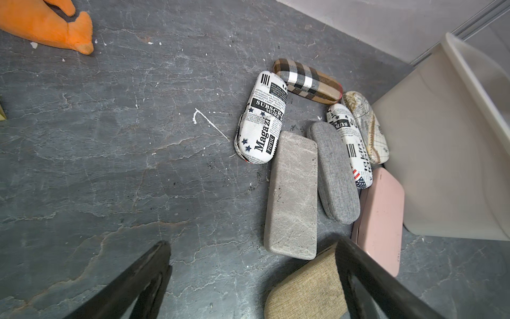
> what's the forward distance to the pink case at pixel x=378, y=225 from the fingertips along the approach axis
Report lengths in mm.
138 mm along the approach axis.
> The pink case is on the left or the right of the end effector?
Going by the photo, right.
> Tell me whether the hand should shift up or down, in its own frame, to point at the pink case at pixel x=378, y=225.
Move the gripper down.
